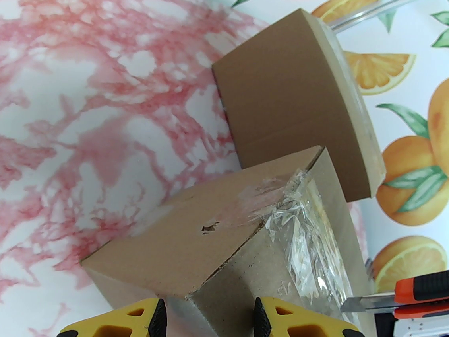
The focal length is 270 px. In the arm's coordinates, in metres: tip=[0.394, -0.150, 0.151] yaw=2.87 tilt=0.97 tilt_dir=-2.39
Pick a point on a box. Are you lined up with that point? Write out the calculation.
Box: at (214, 250)
Spot straight below the gripper: (194, 300)
Gap right in the image ≈ 0.009 m
Gap up in the image ≈ 0.019 m
Image right, in the arm's axes = (cos(yaw), sin(yaw)) = (cos(2.87), sin(2.87)) = (-0.963, 0.268)
Image up, in the arm's axes = (-sin(yaw), cos(yaw)) = (-0.268, -0.963)
Move = gap right × image right + gap up × image up = 0.009 × (-0.963, 0.268) + 0.019 × (-0.268, -0.963) = (-0.014, -0.016) m
Goal = tip + move = (0.394, -0.150) + (-0.014, -0.016) = (0.380, -0.166) m
Length of the move = √((-0.014)² + (-0.016)²) = 0.021 m
Lined up (within 0.02 m)? 0.021 ≥ 0.02, so no
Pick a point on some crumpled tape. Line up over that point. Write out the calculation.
Crumpled tape: at (310, 226)
Spot straight below the gripper: (194, 300)
Gap right in the image ≈ 0.054 m
Gap up in the image ≈ 0.030 m
Image right, in the arm's axes = (cos(yaw), sin(yaw)) = (cos(2.87), sin(2.87)) = (-0.963, 0.268)
Image up, in the arm's axes = (-sin(yaw), cos(yaw)) = (-0.268, -0.963)
Move = gap right × image right + gap up × image up = 0.054 × (-0.963, 0.268) + 0.030 × (-0.268, -0.963) = (-0.060, -0.014) m
Goal = tip + move = (0.394, -0.150) + (-0.060, -0.014) = (0.334, -0.164) m
Length of the move = √((-0.060)² + (-0.014)²) = 0.062 m
Already lined up (within 0.02 m)? 0.062 ≥ 0.02, so no
